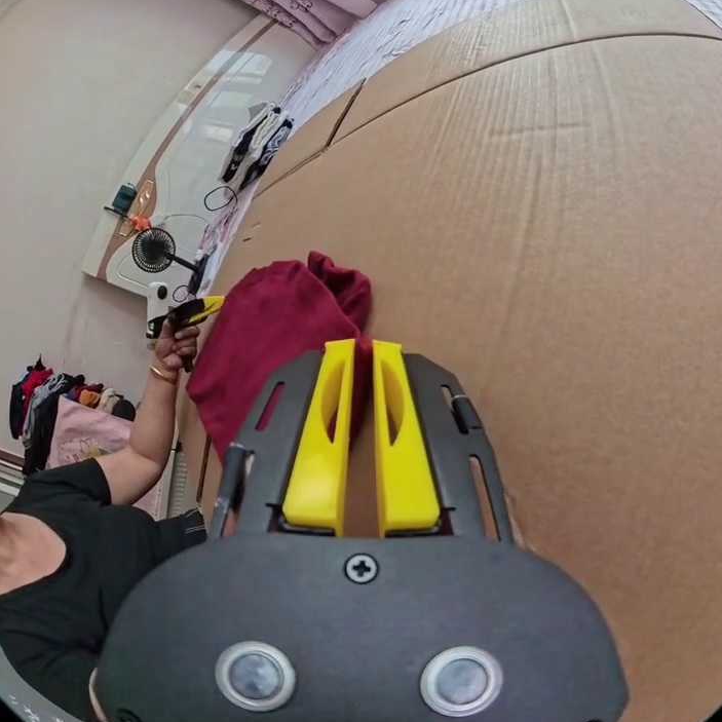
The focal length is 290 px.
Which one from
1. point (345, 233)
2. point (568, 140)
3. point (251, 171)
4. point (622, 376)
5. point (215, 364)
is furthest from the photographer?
point (251, 171)

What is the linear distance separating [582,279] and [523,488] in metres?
0.154

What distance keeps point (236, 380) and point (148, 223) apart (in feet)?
6.482

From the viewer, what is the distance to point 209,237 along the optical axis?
1.721m

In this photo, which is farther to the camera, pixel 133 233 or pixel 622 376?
pixel 133 233

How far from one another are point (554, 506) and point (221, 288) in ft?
3.948

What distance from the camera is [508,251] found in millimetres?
222

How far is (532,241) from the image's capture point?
206 millimetres

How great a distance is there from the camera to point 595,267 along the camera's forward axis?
16.3 cm

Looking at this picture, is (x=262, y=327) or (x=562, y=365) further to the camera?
(x=262, y=327)

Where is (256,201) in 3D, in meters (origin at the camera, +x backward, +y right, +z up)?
(-1.133, -0.477, 0.713)

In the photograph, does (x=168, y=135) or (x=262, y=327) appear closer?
(x=262, y=327)

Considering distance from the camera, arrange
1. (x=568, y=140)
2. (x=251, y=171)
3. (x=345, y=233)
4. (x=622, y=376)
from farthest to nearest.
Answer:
(x=251, y=171)
(x=345, y=233)
(x=568, y=140)
(x=622, y=376)

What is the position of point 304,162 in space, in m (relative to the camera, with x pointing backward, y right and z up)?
(-0.781, -0.183, 0.631)

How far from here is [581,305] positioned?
167mm

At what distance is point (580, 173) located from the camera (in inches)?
7.00

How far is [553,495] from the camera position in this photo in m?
0.151

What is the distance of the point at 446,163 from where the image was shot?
311 millimetres

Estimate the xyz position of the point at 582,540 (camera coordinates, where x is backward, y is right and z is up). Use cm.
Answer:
(-12.6, 13.5, -11.3)

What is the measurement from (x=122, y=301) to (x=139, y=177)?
991 mm

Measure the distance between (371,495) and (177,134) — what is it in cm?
280.2

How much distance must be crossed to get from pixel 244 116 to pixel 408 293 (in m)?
2.738

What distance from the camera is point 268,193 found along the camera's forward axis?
1006 millimetres
